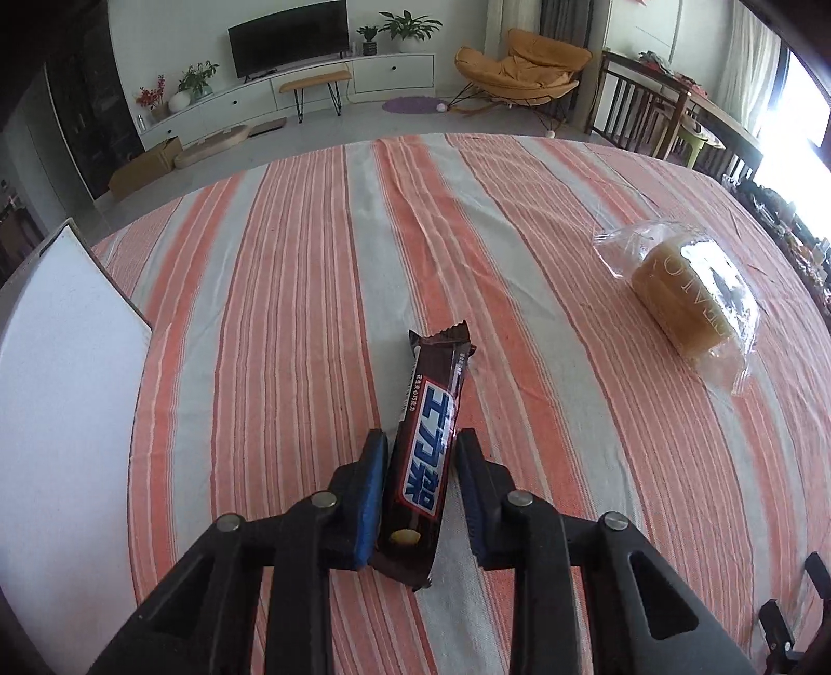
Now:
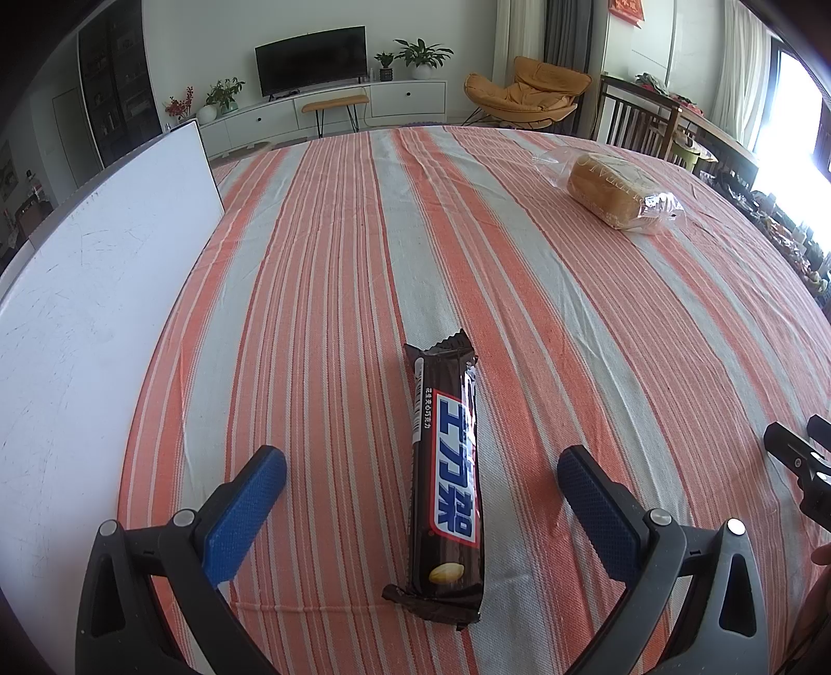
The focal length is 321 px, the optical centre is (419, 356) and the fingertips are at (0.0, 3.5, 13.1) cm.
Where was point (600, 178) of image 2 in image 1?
[686, 290]
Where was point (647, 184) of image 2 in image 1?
[736, 291]
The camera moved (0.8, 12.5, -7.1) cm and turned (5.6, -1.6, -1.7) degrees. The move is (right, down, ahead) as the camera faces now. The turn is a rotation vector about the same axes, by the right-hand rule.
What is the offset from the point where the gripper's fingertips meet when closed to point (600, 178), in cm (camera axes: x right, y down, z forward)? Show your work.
In image 1: (686, 290)
Lens distortion: too large to triangulate
Depth by eye ≈ 19.4 cm
Right of the camera ≈ 14.2 cm
Down from the camera ≈ -14.0 cm
From the fingertips = (right, down, depth) - fingertips = (14.2, -14.0, 19.4) - (0.0, 3.5, 13.1) = (14.2, -17.5, 6.3) cm
Between the fingers? no
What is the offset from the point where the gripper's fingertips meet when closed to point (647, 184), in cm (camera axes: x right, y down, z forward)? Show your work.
In image 1: (736, 291)
Lens distortion: too large to triangulate
Depth by eye ≈ 18.5 cm
Right of the camera ≈ 18.8 cm
Down from the camera ≈ -14.2 cm
From the fingertips = (right, down, depth) - fingertips = (18.8, -14.2, 18.5) - (0.0, 3.5, 13.1) = (18.8, -17.7, 5.4) cm
Between the fingers? no
